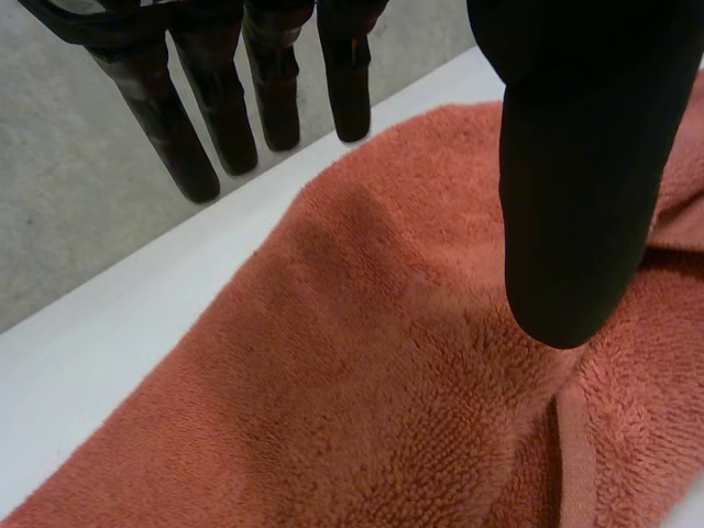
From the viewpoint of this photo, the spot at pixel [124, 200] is 23.5 inches away.
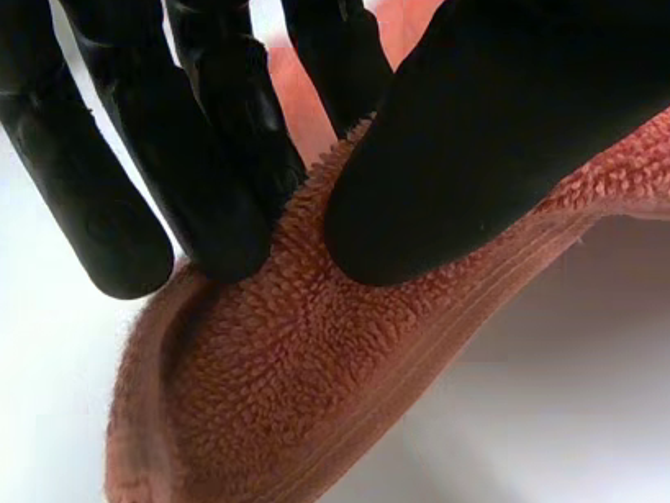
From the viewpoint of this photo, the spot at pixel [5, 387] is 13.4 inches away.
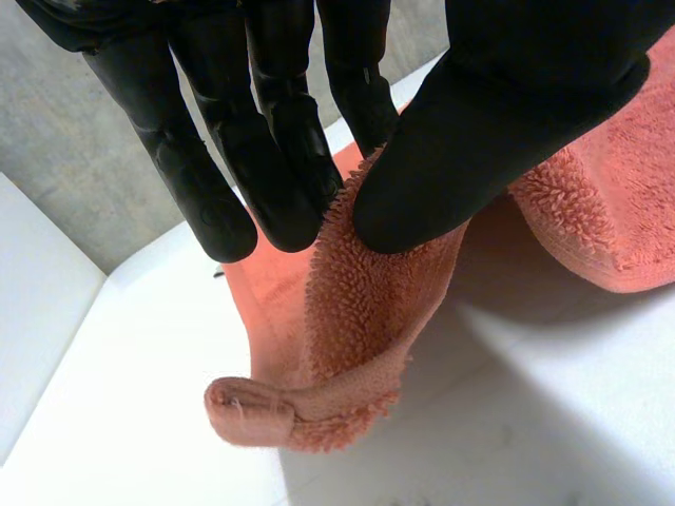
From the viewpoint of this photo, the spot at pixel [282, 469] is 6.7 inches away.
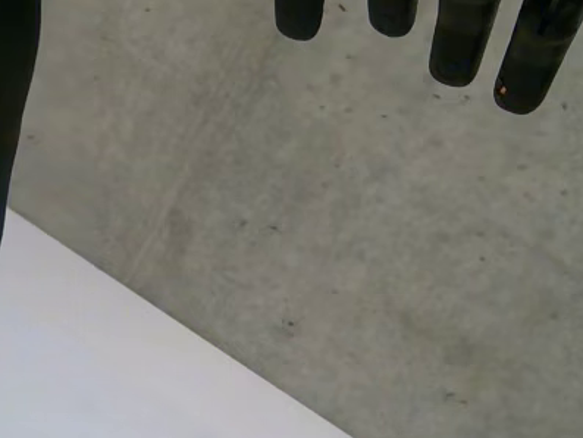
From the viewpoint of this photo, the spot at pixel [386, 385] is 26.8 inches away.
